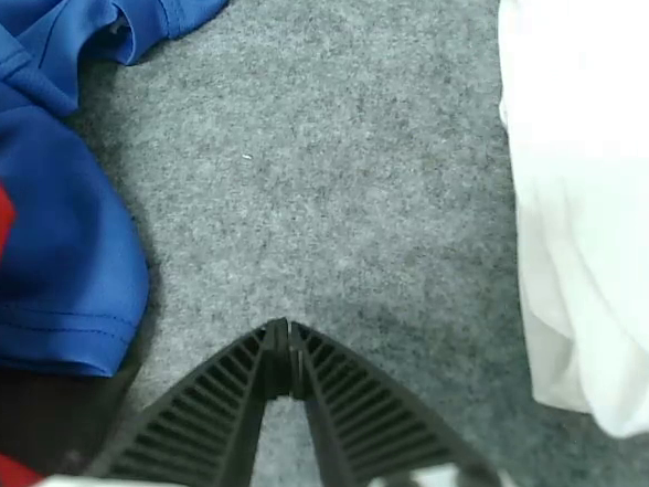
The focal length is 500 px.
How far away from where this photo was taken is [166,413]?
0.294 feet

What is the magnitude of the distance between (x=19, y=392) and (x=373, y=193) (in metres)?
0.13

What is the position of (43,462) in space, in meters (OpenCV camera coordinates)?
(-0.084, 0.065, 0.147)

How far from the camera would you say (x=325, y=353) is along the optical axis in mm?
113

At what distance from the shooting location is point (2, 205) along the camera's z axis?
138 mm

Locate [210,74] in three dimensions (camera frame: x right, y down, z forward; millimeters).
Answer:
(-47, -70, 206)

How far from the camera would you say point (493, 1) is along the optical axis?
20.6 centimetres

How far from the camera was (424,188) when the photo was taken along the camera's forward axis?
0.18 metres

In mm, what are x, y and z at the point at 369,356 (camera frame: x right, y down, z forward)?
(14, 36, 159)

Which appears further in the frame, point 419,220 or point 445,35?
point 445,35

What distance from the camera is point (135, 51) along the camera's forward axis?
0.665 ft

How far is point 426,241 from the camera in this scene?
17.1cm

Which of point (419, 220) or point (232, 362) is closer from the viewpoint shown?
point (232, 362)

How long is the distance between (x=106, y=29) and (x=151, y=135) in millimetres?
47

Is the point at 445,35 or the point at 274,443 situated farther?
the point at 445,35

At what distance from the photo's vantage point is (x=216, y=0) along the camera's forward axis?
21.5 centimetres

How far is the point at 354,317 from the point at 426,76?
9.9 centimetres

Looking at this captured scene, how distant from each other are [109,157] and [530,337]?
166 millimetres

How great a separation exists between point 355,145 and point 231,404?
4.61 inches

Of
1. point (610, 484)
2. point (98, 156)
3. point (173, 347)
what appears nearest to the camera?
point (610, 484)

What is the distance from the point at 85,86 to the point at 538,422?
8.27 inches

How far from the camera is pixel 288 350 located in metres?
0.12

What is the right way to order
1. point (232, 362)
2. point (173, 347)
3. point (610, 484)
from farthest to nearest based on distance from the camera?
1. point (173, 347)
2. point (610, 484)
3. point (232, 362)
